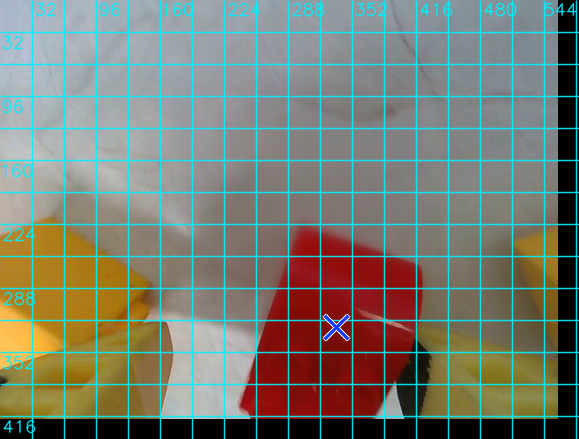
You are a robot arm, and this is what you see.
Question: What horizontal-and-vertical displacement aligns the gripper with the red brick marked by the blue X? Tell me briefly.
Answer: Translate 12 mm right and 18 mm up.

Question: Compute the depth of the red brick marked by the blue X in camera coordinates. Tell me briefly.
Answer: It's roughly 72 mm from the lens.

